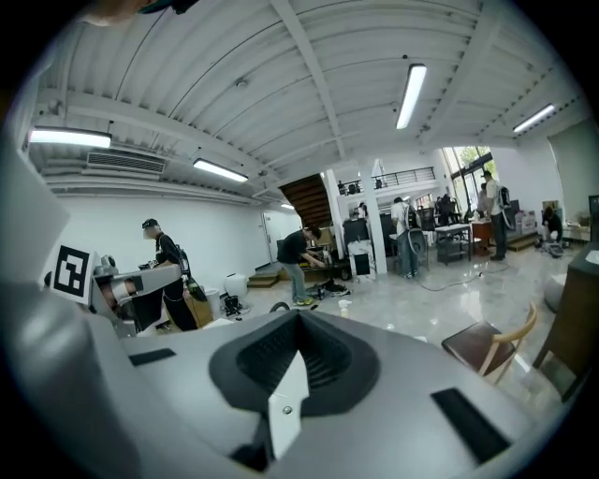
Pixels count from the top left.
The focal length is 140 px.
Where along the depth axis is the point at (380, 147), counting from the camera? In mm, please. Around 2622 mm.
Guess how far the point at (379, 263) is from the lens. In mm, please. It's roughly 2903 mm from the lens.
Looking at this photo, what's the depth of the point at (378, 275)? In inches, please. 112.2 in from the camera.
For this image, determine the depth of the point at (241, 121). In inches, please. About 61.8 in from the camera.
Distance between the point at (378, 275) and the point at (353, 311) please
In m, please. Just about 1.400 m.
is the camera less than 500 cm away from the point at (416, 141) Yes
